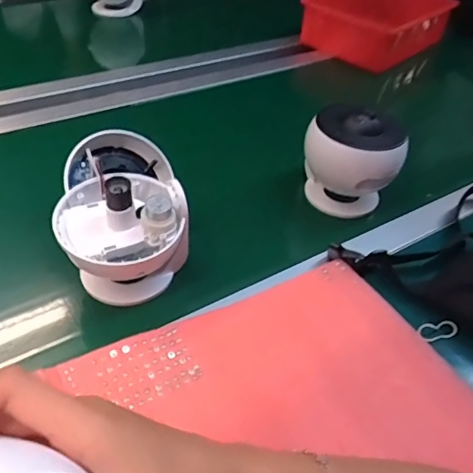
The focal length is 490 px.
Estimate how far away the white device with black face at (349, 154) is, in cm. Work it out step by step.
Edges: (351, 105), (351, 218)
Physical size: about 14.1 cm
Size in the image = 218 - 105 = 113 px
Distance = focal length * physical size / size in the image = 490 * 14.1 / 113 = 61.1 cm
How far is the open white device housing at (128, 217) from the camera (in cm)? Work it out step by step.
Edges: (117, 129), (117, 306)
Physical size: about 18.8 cm
Size in the image = 306 - 129 = 177 px
Distance = focal length * physical size / size in the image = 490 * 18.8 / 177 = 52.0 cm
